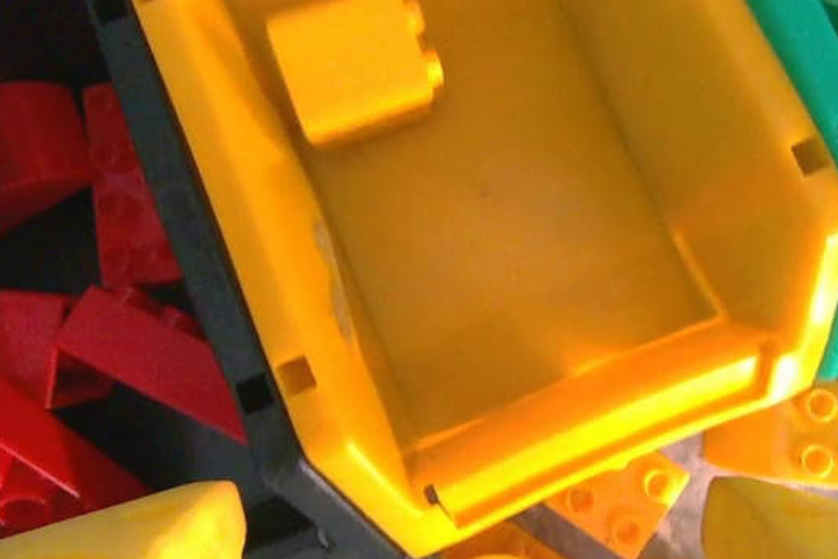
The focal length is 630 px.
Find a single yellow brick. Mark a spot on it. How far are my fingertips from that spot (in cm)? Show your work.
Where the fingertips would meet: pixel (470, 516), depth: about 9.3 cm
Single yellow brick: pixel (355, 61), depth: about 17.6 cm
Forward = object depth - fingertip depth = 17.6 - 9.3 = 8.3 cm
Right of the fingertips: about -3.1 cm
Down from the fingertips: about -9.7 cm
Distance = sqrt(forward^2 + right^2 + down^2) = sqrt(8.3^2 + (-3.1)^2 + (-9.7)^2) = 13.1 cm
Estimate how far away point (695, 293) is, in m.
0.195
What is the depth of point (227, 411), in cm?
17.1
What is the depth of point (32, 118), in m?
0.182
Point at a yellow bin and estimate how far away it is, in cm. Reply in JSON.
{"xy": [645, 136], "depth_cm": 18.8}
